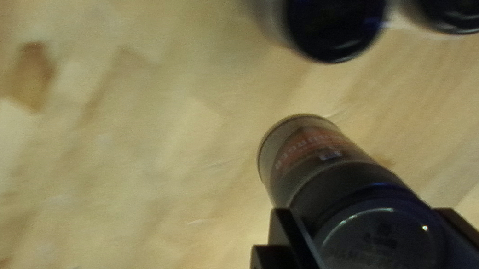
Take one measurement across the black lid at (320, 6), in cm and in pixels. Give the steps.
True size ≈ 4.1 cm
Edges: (284, 6), (384, 6)
Size in the image = 384 - 284 = 100 px
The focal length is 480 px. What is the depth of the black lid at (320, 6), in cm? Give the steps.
Depth = focal length · true size / size in the image = 480 · 4.1 / 100 = 19.7 cm
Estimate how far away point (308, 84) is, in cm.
31.6
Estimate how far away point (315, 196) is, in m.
0.153
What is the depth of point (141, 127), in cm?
33.5
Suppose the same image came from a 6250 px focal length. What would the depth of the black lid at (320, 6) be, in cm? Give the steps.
Depth = focal length · true size / size in the image = 6250 · 4.1 / 100 = 256.2 cm
